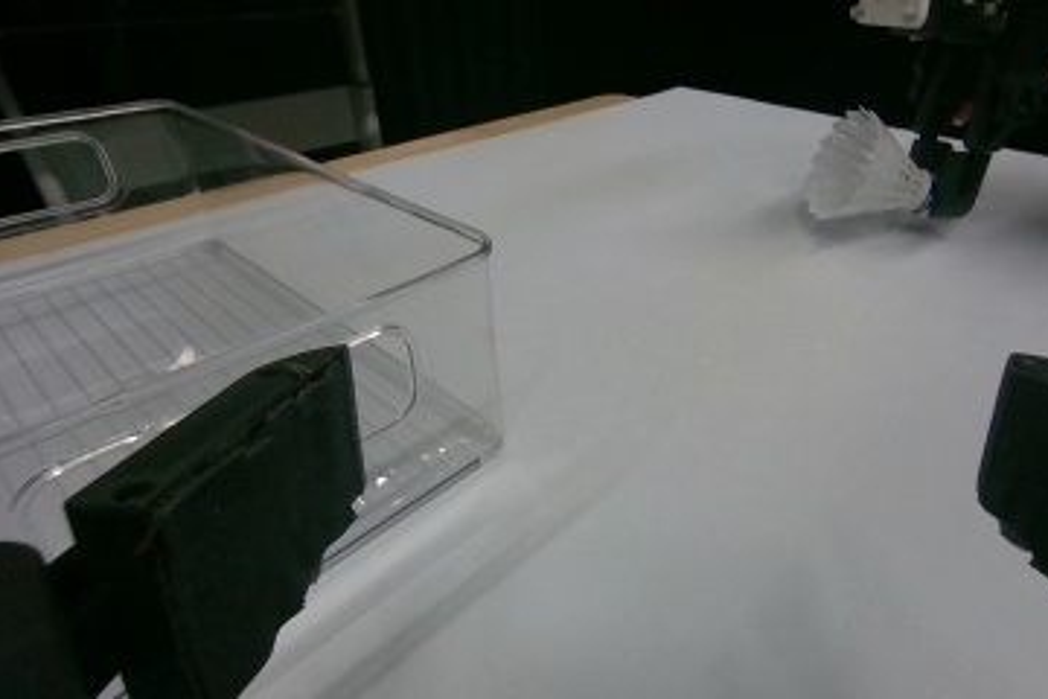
### Is the breadth of the white plastic shuttlecock smaller than 13 centimeters? Write 1 for yes and 0 for no.
1

